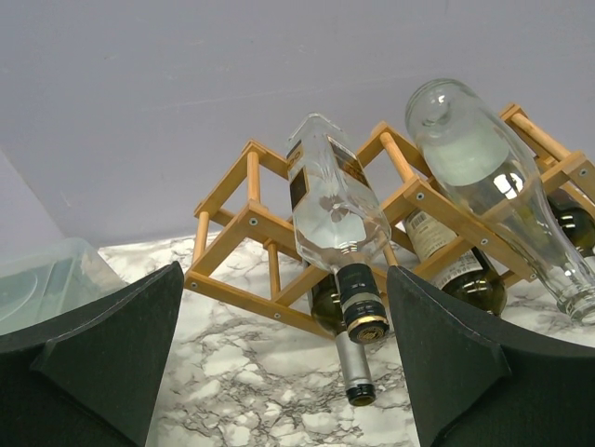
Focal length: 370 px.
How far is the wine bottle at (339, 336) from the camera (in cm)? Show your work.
Physical span ≈ 13.5 cm
Edges: (317, 284), (368, 404)
Span in the image = √((368 − 317)² + (404 − 284)²) = 130 px
Distance from the camera = focal length × physical span / span in the image = 370 × 13.5 / 130 = 38.4 cm
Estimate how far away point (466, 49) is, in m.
0.50
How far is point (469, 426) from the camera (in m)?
0.08
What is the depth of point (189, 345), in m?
0.50
